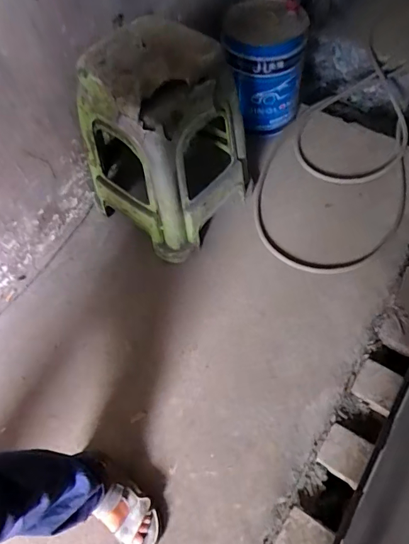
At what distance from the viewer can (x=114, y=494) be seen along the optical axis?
35.17 inches

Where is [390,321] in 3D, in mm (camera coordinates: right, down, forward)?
(498, 132, 1131)

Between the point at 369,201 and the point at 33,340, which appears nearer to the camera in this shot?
the point at 33,340

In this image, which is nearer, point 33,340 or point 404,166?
point 33,340

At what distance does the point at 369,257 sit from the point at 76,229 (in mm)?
869

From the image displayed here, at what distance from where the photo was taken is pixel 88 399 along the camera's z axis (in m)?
1.059

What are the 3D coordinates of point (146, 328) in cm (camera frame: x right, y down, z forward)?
(-15.8, 15.2, 114.3)

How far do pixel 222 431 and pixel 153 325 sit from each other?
1.066 feet

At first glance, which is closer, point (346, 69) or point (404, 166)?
point (404, 166)

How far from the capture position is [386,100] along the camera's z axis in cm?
168.2

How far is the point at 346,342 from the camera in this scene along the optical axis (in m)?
1.107

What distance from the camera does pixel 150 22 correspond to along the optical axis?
888 millimetres

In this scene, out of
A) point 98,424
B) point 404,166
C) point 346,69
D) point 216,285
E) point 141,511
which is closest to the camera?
point 141,511

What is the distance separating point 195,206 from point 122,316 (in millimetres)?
362

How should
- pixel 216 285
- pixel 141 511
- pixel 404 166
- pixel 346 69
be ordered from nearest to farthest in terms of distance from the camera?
1. pixel 141 511
2. pixel 216 285
3. pixel 404 166
4. pixel 346 69

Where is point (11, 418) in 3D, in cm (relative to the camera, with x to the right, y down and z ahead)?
(-48.6, 36.8, 106.4)

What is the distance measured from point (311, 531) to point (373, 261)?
0.702 metres

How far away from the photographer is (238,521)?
0.926m

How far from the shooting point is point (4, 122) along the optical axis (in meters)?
0.938

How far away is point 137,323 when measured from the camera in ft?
3.784

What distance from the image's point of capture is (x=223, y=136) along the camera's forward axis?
3.792 feet

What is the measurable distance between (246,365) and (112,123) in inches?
26.16

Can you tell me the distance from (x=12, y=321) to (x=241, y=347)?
642 mm
